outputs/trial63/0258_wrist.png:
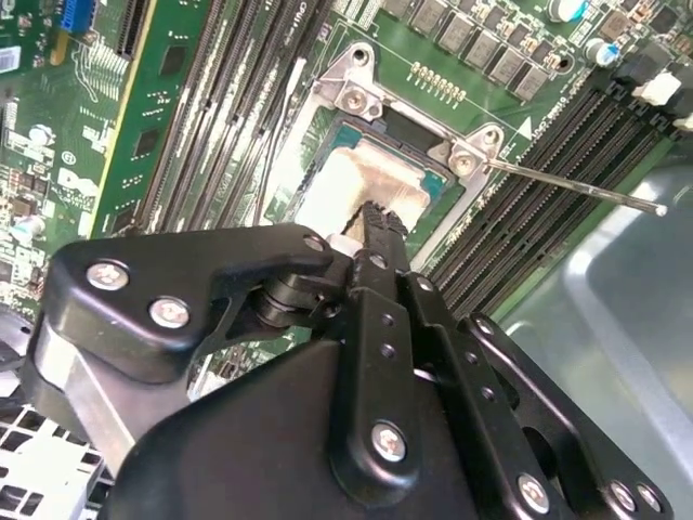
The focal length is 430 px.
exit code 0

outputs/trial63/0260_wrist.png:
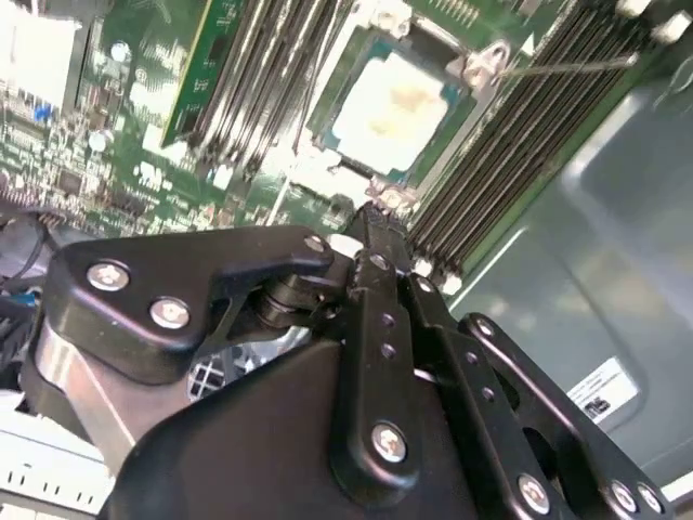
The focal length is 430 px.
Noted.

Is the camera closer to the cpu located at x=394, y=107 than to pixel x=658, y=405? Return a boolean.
false
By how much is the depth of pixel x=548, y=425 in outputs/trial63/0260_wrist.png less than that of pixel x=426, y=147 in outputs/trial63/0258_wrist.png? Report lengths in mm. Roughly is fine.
63 mm
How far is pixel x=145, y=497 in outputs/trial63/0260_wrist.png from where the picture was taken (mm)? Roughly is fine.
48 mm
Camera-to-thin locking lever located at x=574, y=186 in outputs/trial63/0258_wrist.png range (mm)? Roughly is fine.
118 mm
